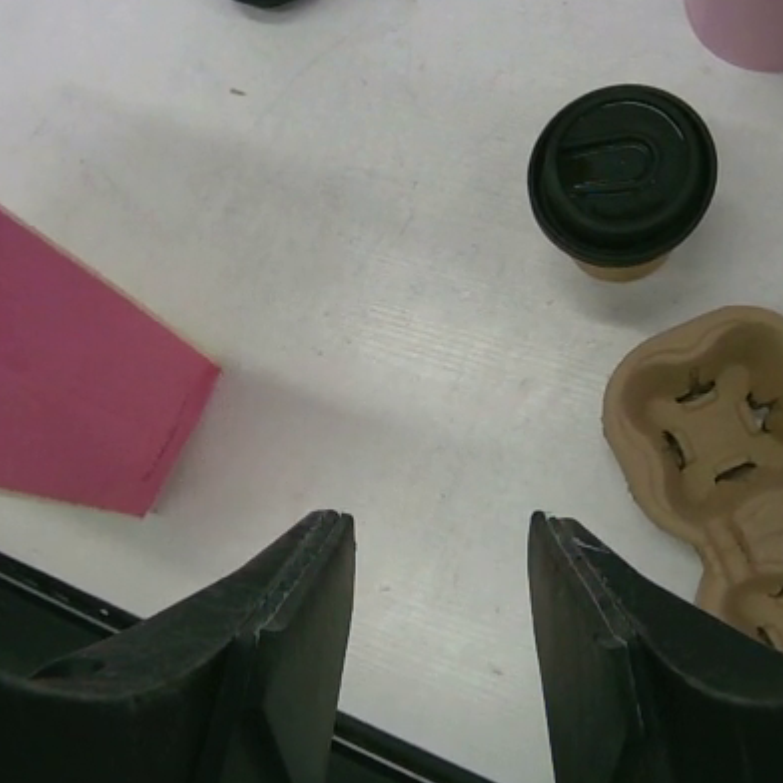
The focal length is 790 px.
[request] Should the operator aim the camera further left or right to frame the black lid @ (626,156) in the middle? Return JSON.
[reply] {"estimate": "right"}
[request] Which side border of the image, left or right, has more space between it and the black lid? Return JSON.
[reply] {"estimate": "left"}
